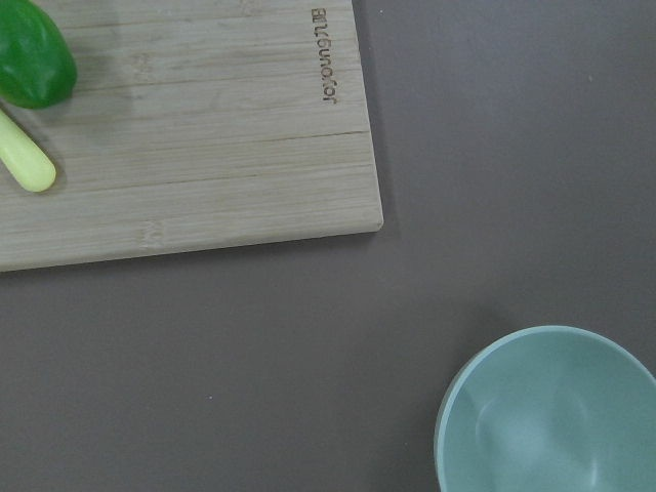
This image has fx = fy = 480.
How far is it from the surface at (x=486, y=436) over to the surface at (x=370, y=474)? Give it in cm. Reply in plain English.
In the real scene, the surface at (x=486, y=436) and the surface at (x=370, y=474) are separated by 7.6 cm, point to point.

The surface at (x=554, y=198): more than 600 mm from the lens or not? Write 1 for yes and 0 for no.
0

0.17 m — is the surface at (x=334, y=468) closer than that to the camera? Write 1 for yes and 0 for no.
0

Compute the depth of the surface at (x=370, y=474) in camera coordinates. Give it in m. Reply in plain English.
From where the picture was taken, the surface at (x=370, y=474) is about 0.291 m away.

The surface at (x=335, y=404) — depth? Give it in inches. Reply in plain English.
The camera is separated from the surface at (x=335, y=404) by 11.7 in.

